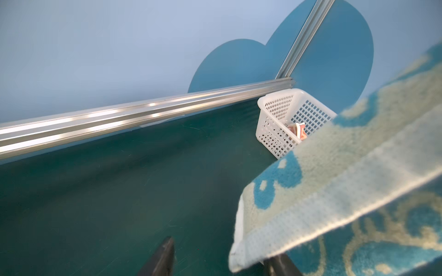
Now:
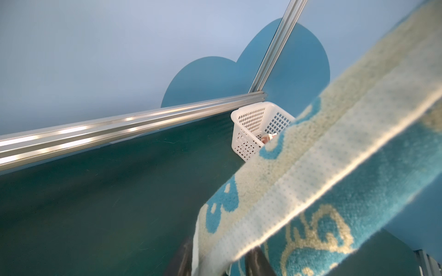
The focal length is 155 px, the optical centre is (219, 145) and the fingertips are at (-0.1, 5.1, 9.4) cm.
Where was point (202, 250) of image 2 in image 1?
[250, 224]
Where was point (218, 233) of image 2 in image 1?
[274, 208]
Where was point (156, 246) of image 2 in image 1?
[183, 224]
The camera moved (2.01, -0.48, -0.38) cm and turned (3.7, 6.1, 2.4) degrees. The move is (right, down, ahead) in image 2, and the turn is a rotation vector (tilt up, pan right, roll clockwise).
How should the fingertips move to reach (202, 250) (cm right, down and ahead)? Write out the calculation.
Match in image 1: (250, 224)
Lens distortion: small
Without the rotation = (250, 224) rotated by (-3.7, -6.1, -2.4) degrees = (237, 235)
Parallax in x = 237 - 202 = 35 px
Pixels from centre = 237 - 219 = 18 px
Depth = (focal length × move right - pixels from centre × move ahead) / parallax = (155 × 2.01 - 18 × (-0.38)) / 35 = (311.55 - (-6.84)) / 35 = 318.39 / 35 = 9.1 cm
Right of the camera ≈ -1.0 cm
Down from the camera ≈ 5.8 cm
Offset = (right, down, depth) - fingertips = (-1.0, 5.8, 9.1) - (-0.1, 5.1, 9.4) = (-0.9, 0.7, -0.3) cm
Between the fingers? yes
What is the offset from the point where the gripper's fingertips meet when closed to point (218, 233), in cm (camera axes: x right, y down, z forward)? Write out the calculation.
Match in image 1: (274, 208)
Lens distortion: small
Without the rotation = (274, 208) rotated by (-3.7, -6.1, -2.4) degrees = (260, 216)
Parallax in x = 260 - 218 = 42 px
Pixels from centre = 260 - 219 = 41 px
Depth = (focal length × move right - pixels from centre × move ahead) / parallax = (155 × 2.01 - 41 × (-0.38)) / 42 = (311.55 - (-15.58)) / 42 = 327.13 / 42 = 7.8 cm
Right of the camera ≈ 0.0 cm
Down from the camera ≈ 4.1 cm
Offset = (right, down, depth) - fingertips = (0.0, 4.1, 7.8) - (-0.1, 5.1, 9.4) = (0.1, -1.0, -1.6) cm
Between the fingers? maybe
